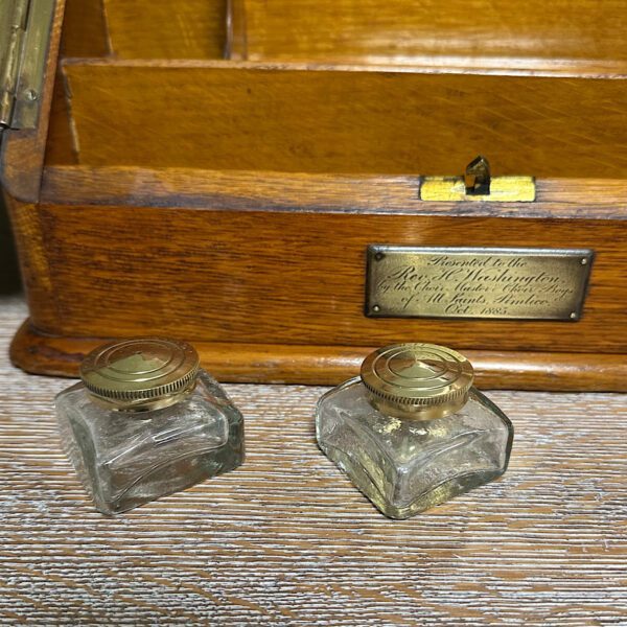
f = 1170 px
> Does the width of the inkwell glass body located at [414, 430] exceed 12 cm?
no
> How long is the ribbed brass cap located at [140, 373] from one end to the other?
3.4 cm
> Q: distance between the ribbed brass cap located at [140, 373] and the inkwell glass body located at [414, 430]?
8.1 cm
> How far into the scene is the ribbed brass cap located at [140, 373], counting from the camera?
33.7 cm
